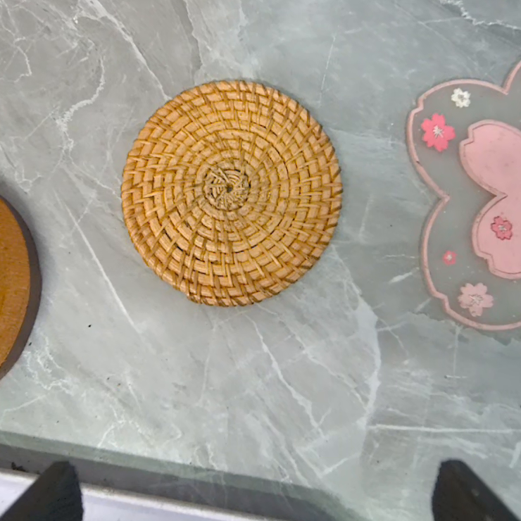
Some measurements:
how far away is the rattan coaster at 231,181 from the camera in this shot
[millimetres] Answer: 235 mm
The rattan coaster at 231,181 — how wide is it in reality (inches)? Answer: 4.2 in
